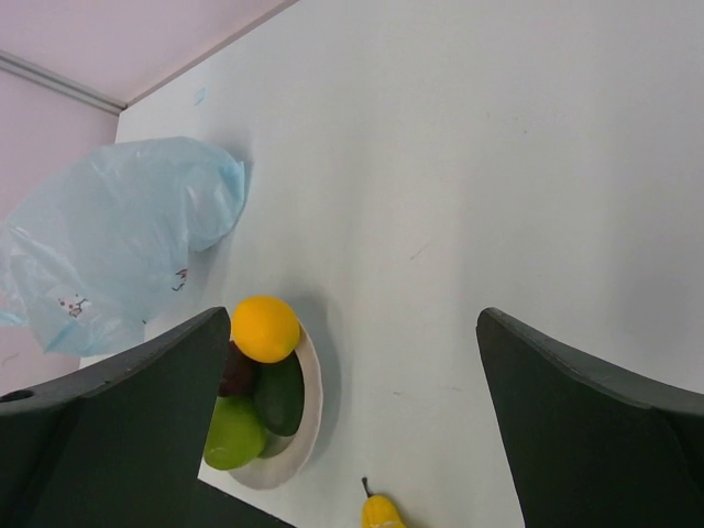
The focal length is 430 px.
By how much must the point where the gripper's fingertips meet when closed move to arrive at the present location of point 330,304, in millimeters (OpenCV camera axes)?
(-29, 26, 348)

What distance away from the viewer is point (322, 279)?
0.512m

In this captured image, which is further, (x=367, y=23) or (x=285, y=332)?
(x=367, y=23)

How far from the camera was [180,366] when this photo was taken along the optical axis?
4.28 inches

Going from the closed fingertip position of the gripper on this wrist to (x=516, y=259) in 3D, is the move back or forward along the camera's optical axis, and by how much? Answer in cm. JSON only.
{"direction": "forward", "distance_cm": 21.9}

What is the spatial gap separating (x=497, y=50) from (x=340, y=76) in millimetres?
212

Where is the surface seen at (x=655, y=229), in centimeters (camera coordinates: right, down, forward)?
(21.5, -2.7, 30.6)

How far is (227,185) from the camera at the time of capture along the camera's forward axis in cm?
63.3

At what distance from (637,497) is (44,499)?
0.093 m

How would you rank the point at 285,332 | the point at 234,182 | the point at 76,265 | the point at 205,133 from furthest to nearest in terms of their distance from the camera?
the point at 205,133 → the point at 234,182 → the point at 76,265 → the point at 285,332

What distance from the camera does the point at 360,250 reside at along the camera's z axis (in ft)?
1.581

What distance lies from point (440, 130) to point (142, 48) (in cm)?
69.2

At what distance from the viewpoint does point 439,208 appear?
0.426 m

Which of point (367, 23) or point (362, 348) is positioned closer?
point (362, 348)

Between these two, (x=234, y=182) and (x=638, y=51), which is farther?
(x=234, y=182)

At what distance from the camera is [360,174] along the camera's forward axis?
500 mm

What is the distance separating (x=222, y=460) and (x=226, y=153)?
413mm

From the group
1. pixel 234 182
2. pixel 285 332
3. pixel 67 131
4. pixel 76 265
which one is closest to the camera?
pixel 285 332

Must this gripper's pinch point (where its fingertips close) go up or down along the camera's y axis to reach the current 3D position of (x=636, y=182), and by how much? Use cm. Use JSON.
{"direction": "up", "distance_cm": 8.0}

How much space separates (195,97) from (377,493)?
0.737m

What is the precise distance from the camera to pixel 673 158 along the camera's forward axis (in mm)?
306

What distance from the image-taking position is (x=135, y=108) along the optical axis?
987mm

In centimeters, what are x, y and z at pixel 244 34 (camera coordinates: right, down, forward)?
(-19.0, -39.4, 72.4)

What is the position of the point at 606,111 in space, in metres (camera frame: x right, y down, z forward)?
(0.199, -0.124, 0.339)

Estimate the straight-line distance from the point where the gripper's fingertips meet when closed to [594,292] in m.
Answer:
0.253

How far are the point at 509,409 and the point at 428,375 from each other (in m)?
0.290

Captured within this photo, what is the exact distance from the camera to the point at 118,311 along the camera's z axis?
542mm
